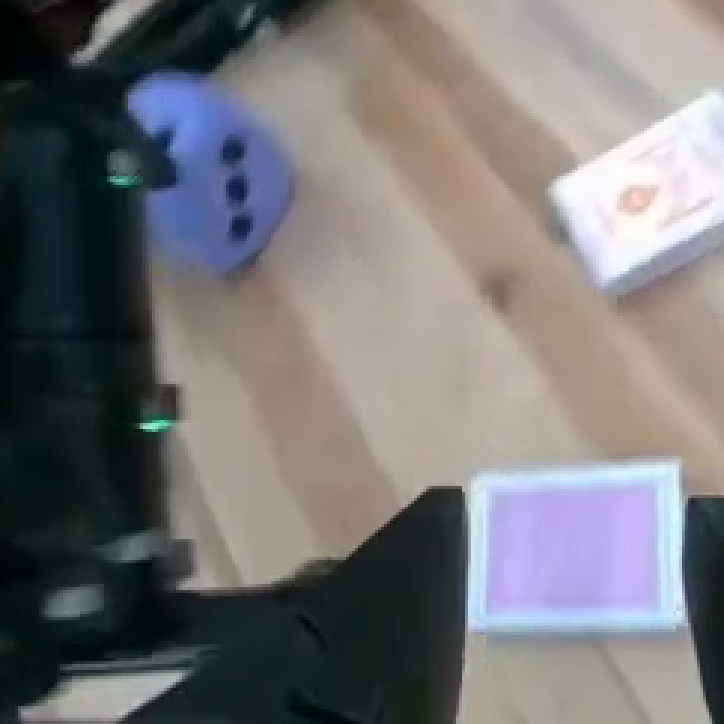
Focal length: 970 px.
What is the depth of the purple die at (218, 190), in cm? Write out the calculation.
True size ≈ 10.4 cm
Edge pixels: (200, 79), (232, 270)
Apparent size = sqrt((232 - 200)^2 + (270 - 79)^2) = 194 px
Distance = focal length * true size / apparent size = 970 * 10.4 / 194 = 52.0 cm
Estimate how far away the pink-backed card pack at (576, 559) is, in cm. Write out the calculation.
True size ≈ 6.5 cm
Edge pixels: (576, 469), (576, 630)
Apparent size = 630 - 469 = 161 px
Distance = focal length * true size / apparent size = 970 * 6.5 / 161 = 39.2 cm
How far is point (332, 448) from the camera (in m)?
0.48
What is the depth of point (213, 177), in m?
0.51
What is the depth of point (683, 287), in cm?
44.5
